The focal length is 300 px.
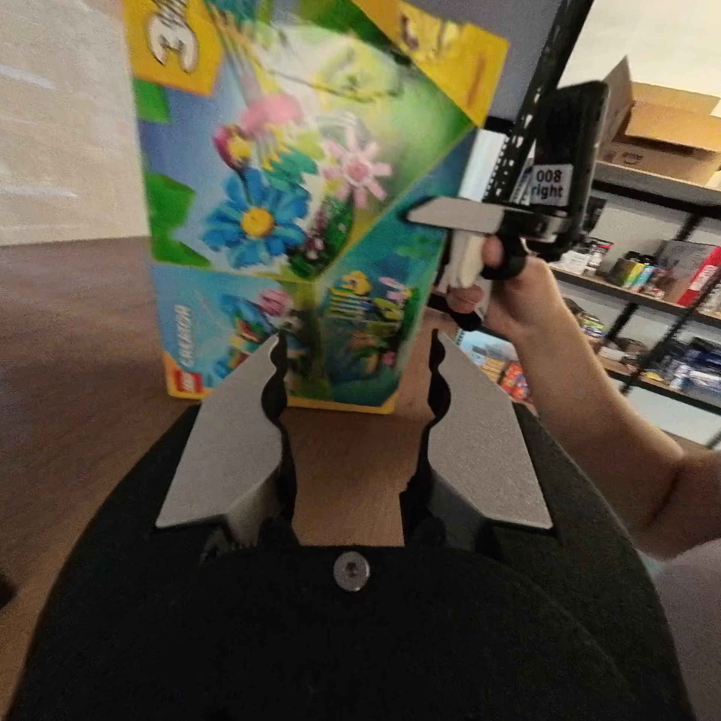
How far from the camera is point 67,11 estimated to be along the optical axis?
387 mm

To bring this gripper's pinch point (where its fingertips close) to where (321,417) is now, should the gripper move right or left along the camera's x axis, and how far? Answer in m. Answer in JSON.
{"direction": "left", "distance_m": 0.034}

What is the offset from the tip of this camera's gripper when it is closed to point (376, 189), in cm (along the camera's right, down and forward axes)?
(1.1, -9.2, 3.4)

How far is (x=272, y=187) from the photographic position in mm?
180

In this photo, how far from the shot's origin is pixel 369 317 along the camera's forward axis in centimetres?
22.8

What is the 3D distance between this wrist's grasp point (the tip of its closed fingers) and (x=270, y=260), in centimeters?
9.1

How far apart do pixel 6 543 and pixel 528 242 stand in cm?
41.1

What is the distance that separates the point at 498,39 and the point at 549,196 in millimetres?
138

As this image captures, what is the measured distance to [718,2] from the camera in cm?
174.8

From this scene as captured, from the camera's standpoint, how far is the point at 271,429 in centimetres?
8.2

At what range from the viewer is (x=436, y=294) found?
622 mm

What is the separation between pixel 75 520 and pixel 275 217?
0.654 feet

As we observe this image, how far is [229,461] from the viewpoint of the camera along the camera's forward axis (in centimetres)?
7.3

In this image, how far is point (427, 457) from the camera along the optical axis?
74 mm

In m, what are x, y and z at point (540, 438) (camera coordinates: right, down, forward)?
(0.047, 0.020, 0.079)

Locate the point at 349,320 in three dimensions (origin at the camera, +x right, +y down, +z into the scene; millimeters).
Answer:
(-8, -30, 227)

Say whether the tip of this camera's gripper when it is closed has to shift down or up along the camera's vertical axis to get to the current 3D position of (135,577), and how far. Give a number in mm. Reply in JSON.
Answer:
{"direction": "down", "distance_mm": 52}

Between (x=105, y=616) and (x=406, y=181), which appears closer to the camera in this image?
(x=105, y=616)

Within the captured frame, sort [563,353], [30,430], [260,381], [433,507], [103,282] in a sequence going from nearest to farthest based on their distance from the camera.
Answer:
[433,507] → [260,381] → [30,430] → [563,353] → [103,282]

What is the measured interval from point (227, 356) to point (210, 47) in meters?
0.173

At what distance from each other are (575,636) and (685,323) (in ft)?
9.058

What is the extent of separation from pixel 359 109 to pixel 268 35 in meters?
0.052

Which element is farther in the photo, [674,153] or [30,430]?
[674,153]

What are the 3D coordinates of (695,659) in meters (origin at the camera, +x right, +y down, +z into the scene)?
(0.192, 0.172, 0.174)

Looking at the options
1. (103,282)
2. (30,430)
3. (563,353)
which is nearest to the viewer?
(30,430)

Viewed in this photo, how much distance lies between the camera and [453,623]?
0.145 feet

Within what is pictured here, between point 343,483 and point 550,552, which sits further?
point 343,483
